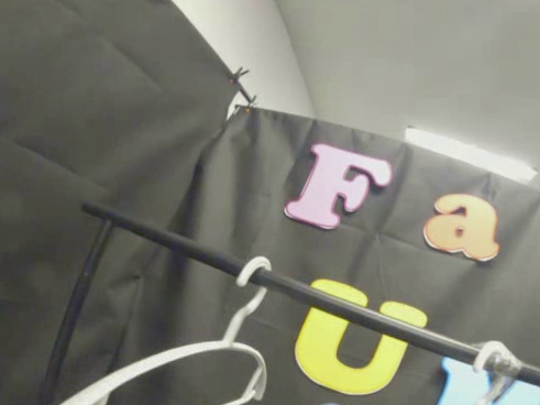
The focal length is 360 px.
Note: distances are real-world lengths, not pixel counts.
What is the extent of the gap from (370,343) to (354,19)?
8.076 ft

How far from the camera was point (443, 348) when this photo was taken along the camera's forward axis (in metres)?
0.247

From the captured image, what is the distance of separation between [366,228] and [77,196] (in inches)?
34.01

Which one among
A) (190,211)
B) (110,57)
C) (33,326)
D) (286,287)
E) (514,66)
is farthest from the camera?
(514,66)

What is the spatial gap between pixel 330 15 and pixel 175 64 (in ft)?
5.702

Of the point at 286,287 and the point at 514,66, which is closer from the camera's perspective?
the point at 286,287

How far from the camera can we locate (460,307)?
2.817 ft

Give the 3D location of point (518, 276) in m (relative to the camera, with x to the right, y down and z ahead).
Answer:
(0.772, 0.220, 0.866)

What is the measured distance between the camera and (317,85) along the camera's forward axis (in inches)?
125.24

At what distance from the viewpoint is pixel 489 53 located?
186.4cm

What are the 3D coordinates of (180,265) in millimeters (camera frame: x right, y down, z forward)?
(-276, 215, 1037)

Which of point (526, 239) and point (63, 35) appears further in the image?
point (526, 239)

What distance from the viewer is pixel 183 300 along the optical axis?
970mm

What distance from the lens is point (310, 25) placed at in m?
2.477

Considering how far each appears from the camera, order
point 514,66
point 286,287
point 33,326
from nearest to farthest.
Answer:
1. point 286,287
2. point 33,326
3. point 514,66

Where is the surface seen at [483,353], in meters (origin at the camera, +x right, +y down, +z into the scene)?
(0.183, 0.135, 0.229)

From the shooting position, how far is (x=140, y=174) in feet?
3.534

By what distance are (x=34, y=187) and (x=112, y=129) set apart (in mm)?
318

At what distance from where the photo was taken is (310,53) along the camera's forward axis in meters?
2.789

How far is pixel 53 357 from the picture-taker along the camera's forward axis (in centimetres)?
35.4

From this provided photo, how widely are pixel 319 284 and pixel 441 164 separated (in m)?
0.688

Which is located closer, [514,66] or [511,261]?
[511,261]

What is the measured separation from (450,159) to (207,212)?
2.991ft
